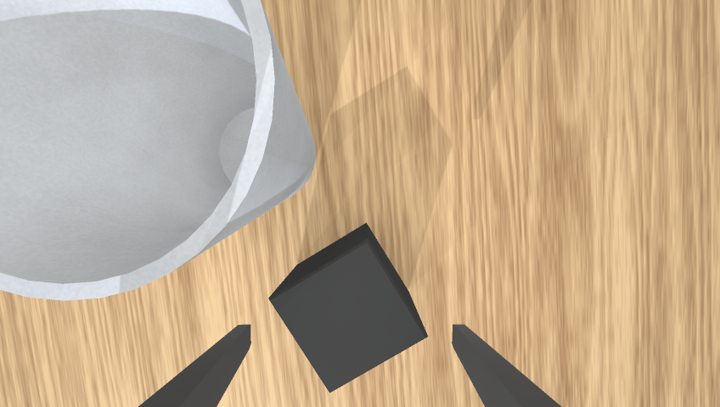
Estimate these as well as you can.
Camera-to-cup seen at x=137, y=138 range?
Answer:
9.1 cm
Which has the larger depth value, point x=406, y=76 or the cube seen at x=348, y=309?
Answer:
point x=406, y=76
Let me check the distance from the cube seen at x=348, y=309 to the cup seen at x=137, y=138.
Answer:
9.7 cm
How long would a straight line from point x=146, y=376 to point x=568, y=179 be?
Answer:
25.7 cm
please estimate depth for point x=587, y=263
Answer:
13.8 cm
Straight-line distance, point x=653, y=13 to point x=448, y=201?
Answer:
13.8 cm
